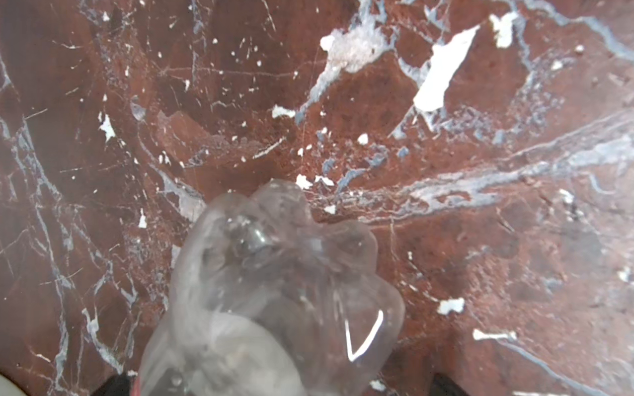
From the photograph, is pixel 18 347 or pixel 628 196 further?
pixel 18 347

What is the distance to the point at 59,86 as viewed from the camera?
0.566 feet

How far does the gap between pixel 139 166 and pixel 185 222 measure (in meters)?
0.038

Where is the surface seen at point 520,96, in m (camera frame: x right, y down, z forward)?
(0.061, -0.029, 0.111)

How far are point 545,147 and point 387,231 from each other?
5.3 centimetres

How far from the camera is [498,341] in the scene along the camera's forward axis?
117mm

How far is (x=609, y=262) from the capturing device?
10.8 cm

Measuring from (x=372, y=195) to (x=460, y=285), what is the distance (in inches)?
1.61

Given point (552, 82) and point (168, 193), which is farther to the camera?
point (168, 193)

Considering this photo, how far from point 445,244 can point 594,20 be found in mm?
72

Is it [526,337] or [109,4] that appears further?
[109,4]

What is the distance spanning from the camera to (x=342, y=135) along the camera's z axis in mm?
128

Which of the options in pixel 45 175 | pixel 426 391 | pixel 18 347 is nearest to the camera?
pixel 426 391

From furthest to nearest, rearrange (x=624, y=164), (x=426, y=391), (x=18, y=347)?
1. (x=18, y=347)
2. (x=426, y=391)
3. (x=624, y=164)

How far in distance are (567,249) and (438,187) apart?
4.0 centimetres

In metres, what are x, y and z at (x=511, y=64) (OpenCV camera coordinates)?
(0.059, -0.038, 0.111)

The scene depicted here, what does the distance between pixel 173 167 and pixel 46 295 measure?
12.6cm

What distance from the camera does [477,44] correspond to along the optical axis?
113 millimetres

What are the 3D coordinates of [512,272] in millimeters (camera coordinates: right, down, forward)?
(62, 22, 115)

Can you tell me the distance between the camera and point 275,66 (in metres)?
0.134

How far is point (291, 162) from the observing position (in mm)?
135

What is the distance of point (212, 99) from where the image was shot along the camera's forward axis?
5.66 inches

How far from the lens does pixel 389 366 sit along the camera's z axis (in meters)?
0.129
